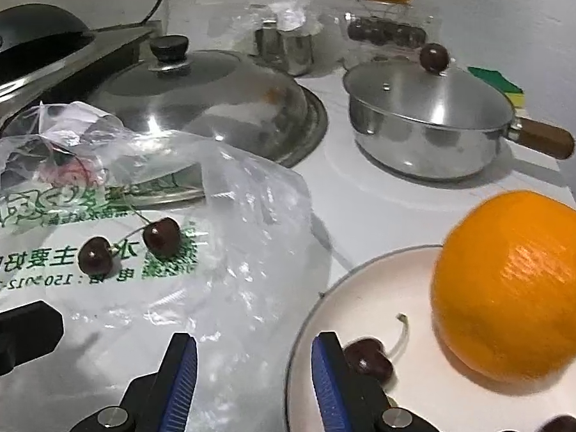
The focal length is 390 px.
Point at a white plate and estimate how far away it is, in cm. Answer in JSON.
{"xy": [456, 400], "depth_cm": 17.2}
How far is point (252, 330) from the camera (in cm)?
17.9
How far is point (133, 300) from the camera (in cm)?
25.1
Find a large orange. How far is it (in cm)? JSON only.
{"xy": [520, 287], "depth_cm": 12.8}
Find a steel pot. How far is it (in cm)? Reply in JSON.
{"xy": [395, 117], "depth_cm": 28.9}
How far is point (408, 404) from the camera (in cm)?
17.5
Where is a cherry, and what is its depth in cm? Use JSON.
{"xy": [97, 252], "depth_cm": 25.9}
